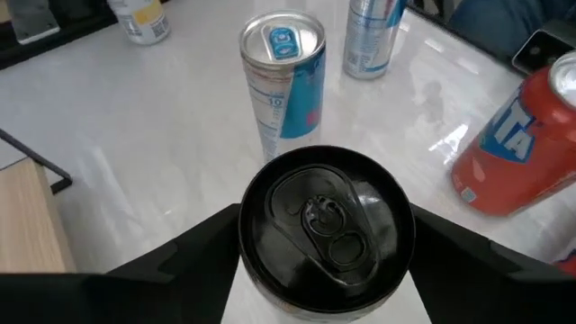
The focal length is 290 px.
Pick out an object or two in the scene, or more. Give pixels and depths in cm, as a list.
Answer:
- black-topped can (324, 225): 9.2 cm

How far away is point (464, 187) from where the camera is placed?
0.24 m

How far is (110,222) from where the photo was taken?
259mm

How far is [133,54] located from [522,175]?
1.402 ft

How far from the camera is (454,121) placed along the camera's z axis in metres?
0.30

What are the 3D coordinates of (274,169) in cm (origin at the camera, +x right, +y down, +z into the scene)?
(-0.5, 0.2, 10.2)

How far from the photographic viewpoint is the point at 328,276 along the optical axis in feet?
0.28

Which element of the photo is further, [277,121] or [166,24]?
[166,24]

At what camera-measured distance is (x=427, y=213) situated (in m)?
0.10

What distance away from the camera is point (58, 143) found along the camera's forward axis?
0.30 meters

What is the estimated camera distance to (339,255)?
0.288 ft

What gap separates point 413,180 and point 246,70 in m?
0.18

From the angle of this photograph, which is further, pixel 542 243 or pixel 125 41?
pixel 125 41

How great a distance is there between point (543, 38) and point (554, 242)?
20.8 centimetres

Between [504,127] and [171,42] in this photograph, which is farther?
[171,42]

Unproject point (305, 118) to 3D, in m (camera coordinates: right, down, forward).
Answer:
(0.010, -0.033, 0.204)

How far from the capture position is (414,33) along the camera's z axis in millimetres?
371

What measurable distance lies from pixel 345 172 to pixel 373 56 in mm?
245
